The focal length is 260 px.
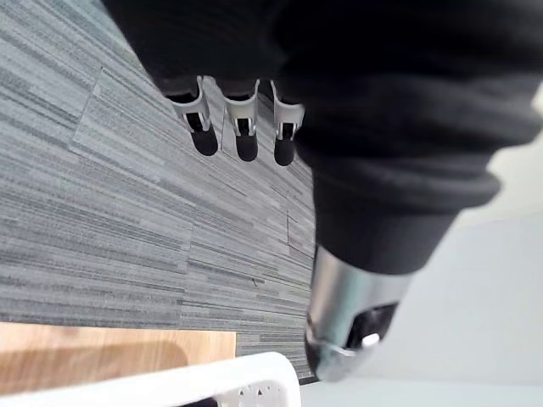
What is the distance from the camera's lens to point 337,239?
8.4 centimetres

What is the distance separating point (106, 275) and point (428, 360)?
122.1 cm

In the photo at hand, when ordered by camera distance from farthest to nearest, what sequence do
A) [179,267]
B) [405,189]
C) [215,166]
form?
[215,166] > [179,267] > [405,189]

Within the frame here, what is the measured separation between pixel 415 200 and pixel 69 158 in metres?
0.76

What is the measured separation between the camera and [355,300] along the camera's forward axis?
9.6 cm

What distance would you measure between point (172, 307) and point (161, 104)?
66.4 centimetres

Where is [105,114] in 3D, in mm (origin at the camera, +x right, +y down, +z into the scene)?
(-474, -270, 711)

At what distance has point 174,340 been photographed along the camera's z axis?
0.917 feet

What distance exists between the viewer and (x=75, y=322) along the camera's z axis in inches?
20.95

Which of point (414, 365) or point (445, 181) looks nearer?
point (445, 181)

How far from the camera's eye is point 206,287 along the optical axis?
0.83 meters

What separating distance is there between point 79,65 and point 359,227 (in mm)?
915

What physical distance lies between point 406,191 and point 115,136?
0.84 meters

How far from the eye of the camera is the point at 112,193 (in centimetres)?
66.7

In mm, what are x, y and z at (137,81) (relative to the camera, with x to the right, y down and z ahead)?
(-451, -420, 832)

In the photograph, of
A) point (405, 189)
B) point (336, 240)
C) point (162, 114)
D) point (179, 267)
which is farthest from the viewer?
point (162, 114)

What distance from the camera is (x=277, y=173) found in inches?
57.16

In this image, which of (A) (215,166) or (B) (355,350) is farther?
(A) (215,166)

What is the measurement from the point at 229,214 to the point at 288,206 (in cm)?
50.7

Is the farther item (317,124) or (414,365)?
(414,365)

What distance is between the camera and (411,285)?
121.7cm

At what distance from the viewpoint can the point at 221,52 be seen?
0.201 ft

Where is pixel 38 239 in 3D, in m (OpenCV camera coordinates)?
(-0.481, 0.055, 0.518)
